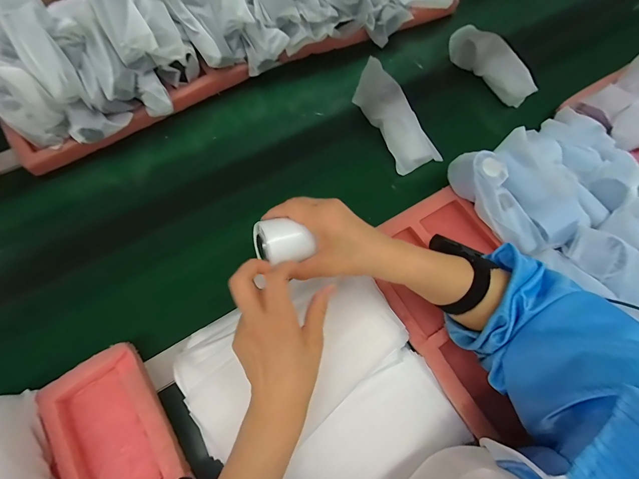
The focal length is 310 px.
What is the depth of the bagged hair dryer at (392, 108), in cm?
52.3
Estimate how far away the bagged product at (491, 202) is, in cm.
43.6
